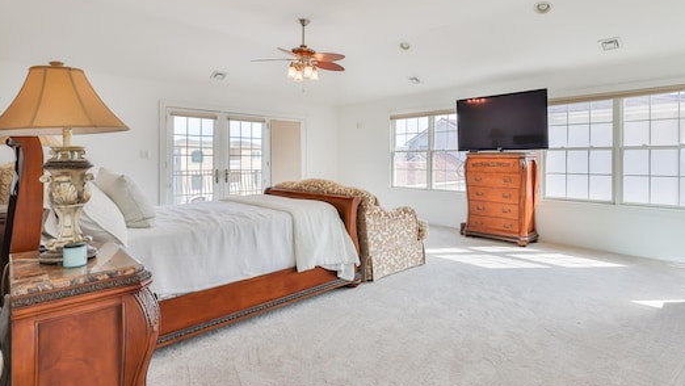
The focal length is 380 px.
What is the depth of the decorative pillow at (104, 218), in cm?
201.8
